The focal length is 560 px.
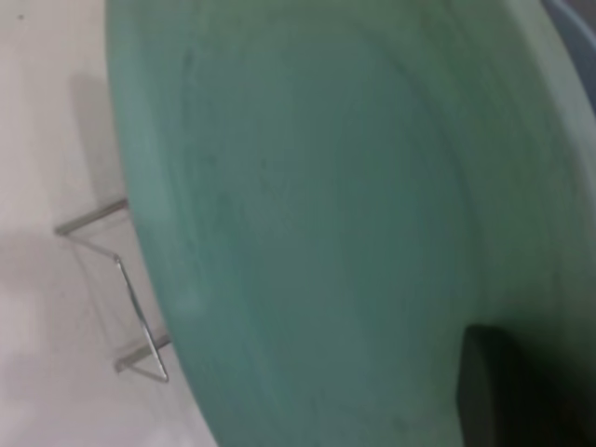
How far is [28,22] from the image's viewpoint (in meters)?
0.324

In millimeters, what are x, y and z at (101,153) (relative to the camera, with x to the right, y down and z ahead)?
(-114, -45, 341)

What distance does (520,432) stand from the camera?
8.6 cm

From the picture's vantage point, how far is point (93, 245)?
0.336 meters

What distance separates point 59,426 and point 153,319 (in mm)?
77

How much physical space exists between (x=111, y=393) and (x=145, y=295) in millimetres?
60

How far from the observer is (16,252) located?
31.6cm

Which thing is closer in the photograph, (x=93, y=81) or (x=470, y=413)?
(x=470, y=413)

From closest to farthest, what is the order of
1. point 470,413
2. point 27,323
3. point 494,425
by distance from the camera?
point 494,425
point 470,413
point 27,323

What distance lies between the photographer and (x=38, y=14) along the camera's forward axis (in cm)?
32.6

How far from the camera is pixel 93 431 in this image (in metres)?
0.333

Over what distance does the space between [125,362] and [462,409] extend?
262mm

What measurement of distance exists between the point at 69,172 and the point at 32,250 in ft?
0.161

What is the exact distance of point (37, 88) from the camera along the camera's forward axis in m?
0.325

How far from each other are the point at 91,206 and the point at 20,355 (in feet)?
0.300

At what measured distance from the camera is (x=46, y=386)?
321 mm

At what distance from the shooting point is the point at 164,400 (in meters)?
0.355

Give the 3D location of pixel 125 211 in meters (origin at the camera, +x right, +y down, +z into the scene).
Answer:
(-0.102, -0.010, 0.346)

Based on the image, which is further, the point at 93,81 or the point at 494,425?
the point at 93,81

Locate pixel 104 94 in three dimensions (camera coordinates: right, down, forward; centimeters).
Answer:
(-11.3, -8.0, 34.3)

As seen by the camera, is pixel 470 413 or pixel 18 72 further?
pixel 18 72

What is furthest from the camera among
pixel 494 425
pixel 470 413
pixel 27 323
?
pixel 27 323
